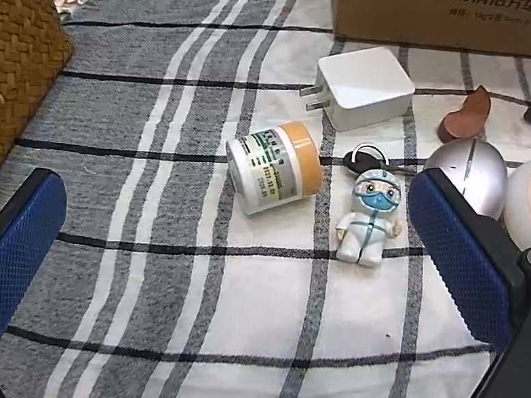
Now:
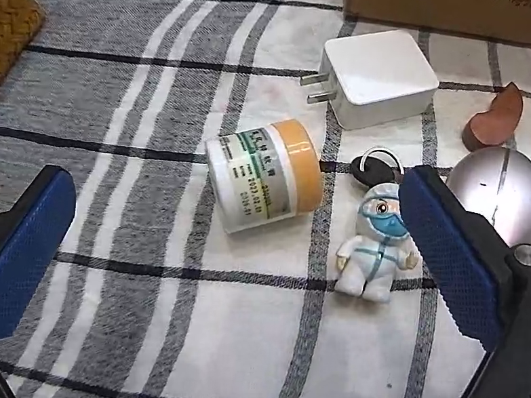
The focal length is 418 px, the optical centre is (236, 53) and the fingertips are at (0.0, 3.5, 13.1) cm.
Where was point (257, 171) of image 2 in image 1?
[270, 161]
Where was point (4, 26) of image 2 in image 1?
[43, 54]
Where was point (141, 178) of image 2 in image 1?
[172, 177]
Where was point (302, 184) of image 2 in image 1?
[306, 173]
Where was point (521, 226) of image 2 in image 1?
[488, 203]
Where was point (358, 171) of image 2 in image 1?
[350, 163]
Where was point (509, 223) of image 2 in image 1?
[479, 201]
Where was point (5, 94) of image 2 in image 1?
[45, 113]
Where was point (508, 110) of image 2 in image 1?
[477, 109]
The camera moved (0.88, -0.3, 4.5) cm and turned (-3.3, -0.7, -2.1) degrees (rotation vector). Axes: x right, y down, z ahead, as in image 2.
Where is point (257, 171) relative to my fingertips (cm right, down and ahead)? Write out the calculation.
In image 1: (270, 161)
Lens distortion: small
Without the rotation = (270, 161) rotated by (3.3, 0.7, 2.1) degrees = (271, 137)
Parallax in y = 137 − 171 = -34 px
Pixels from centre = 137 − 53 = 84 px
Depth = (focal length × move down − pixels from centre × move ahead) ÷ parallax = (418 × (-0.3) − 84 × 4.5) ÷ (-34) = (-125.4 − 378) ÷ (-34) = -503.4 ÷ (-34) = 14.8 cm
Right of the camera = (x − centre x) × depth ÷ focal length = (257 − 236) × 14.8 ÷ 418 = 0.7 cm
Down from the camera = (y − centre y) × depth ÷ focal length = (171 − 53) × 14.8 ÷ 418 = 4.2 cm
From the fingertips = (right, down, depth) − fingertips = (0.7, 4.2, 14.8) − (0.0, 3.5, 13.1) = (0.7, 0.7, 1.7) cm
Would the fingertips close on that exact spot? maybe
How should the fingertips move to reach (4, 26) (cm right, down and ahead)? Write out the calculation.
In image 1: (43, 54)
Lens distortion: too large to triangulate
Depth ≈ 21.7 cm
Right of the camera ≈ -13.6 cm
Down from the camera ≈ -1.6 cm
From the fingertips = (right, down, depth) − fingertips = (-13.6, -1.6, 21.7) − (0.0, 3.5, 13.1) = (-13.6, -5.1, 8.6) cm
Would the fingertips close on that exact spot? no
